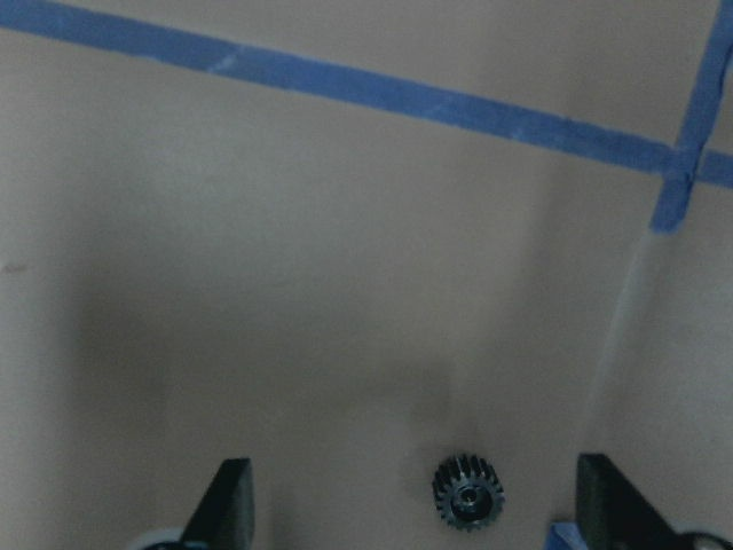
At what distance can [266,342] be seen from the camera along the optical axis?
16.8 centimetres

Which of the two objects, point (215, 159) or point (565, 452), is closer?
point (215, 159)

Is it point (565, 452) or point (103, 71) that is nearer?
point (103, 71)

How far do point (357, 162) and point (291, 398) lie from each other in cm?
7.8

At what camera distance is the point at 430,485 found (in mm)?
179

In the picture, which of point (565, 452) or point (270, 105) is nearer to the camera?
point (270, 105)

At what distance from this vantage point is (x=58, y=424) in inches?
6.74

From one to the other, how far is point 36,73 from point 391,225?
0.111m

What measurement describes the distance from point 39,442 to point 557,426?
16.9cm

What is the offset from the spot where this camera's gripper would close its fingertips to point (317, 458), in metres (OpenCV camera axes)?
(-0.030, 0.003, 0.015)

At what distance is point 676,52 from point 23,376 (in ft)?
0.730

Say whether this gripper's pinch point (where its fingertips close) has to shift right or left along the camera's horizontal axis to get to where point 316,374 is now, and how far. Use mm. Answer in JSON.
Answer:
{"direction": "left", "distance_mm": 29}

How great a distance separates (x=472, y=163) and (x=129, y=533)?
166mm

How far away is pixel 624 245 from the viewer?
16.5 centimetres

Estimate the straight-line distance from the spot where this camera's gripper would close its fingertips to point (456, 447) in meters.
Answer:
0.023

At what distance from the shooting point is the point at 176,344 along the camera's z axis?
6.59 inches

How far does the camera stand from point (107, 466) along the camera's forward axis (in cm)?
17.4

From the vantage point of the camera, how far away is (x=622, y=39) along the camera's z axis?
6.07 inches

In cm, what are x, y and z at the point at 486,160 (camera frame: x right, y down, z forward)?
(3.5, -3.5, 15.9)

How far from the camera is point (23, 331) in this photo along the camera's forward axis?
16.5 cm

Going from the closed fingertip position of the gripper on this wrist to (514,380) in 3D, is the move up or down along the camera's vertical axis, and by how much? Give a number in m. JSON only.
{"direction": "up", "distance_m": 0.024}

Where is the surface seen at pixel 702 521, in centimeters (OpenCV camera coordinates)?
(11.6, 8.5, 18.4)

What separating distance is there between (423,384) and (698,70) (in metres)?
0.126

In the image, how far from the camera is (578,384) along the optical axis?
0.569 ft

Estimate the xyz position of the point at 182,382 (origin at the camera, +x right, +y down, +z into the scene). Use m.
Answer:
(-0.060, 0.034, 0.170)
